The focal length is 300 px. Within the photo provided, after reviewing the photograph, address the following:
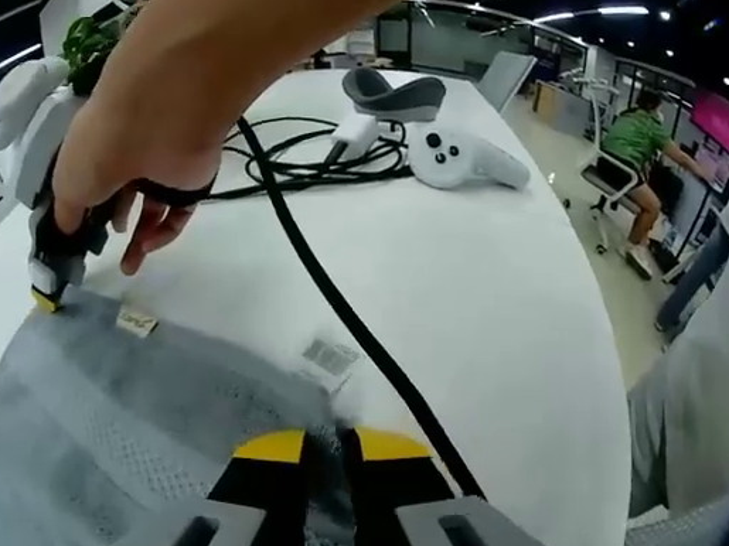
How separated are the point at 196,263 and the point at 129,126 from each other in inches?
5.84

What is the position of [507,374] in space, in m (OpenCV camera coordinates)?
(0.079, 0.054, 0.144)

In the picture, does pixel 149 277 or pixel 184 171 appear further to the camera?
pixel 149 277

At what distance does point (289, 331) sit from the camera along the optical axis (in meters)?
0.161

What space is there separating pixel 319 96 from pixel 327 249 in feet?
1.936

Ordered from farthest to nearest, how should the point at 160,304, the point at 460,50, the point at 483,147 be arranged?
the point at 460,50, the point at 483,147, the point at 160,304

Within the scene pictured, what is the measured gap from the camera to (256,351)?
0.151 metres

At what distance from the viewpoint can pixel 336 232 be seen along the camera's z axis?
8.95 inches

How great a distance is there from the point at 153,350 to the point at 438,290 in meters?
0.182

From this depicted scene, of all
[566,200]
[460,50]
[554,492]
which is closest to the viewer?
[554,492]

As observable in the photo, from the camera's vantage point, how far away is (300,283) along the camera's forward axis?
0.188 meters

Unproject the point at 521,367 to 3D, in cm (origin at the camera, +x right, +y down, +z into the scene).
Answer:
(9.0, 5.1, 14.7)

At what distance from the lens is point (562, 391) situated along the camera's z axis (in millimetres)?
134

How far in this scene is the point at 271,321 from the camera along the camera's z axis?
16.6 centimetres

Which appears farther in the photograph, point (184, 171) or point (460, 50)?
point (460, 50)

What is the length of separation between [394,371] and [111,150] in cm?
16.0

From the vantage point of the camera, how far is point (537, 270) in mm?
204

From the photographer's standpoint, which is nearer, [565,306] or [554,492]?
[554,492]

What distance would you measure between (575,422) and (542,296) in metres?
0.093

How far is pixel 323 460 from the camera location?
0.101 metres

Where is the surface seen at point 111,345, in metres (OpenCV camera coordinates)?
(-0.168, 0.046, 0.142)

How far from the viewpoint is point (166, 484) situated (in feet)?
0.283

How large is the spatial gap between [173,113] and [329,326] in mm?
131
